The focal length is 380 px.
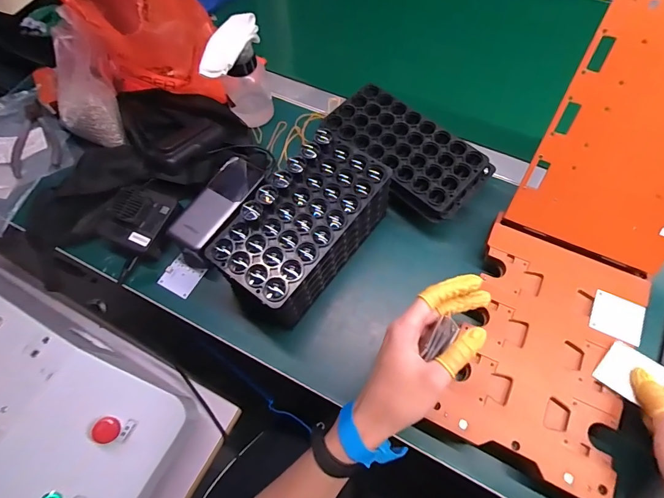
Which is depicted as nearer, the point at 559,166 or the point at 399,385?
the point at 399,385

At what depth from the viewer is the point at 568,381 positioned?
368 millimetres

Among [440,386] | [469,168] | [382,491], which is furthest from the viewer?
[382,491]

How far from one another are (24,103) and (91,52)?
0.597 feet

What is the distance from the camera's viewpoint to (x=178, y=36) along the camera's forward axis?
1.515 feet

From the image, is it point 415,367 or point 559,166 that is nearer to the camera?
point 415,367

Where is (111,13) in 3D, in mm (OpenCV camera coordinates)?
(-347, -371, 613)

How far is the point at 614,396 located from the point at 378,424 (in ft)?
0.759

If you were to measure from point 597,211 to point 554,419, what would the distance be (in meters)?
0.216

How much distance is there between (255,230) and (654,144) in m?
0.397

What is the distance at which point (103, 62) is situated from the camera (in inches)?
20.01

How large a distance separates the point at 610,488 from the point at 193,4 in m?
0.687

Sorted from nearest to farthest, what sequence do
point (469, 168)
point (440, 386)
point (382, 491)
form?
point (440, 386) → point (469, 168) → point (382, 491)

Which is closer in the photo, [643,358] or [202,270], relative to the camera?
[643,358]

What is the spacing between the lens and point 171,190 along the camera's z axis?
0.493 meters

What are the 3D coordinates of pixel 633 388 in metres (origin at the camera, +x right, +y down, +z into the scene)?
(0.280, 0.129, 0.350)

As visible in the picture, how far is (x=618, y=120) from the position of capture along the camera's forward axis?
363 mm

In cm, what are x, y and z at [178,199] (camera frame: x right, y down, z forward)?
(-19.2, -6.2, 48.5)

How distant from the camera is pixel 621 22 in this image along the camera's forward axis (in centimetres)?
34.0

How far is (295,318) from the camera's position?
43.8 centimetres

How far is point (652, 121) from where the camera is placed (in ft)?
1.168

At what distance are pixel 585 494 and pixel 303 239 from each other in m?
0.338

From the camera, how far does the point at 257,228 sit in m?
0.395
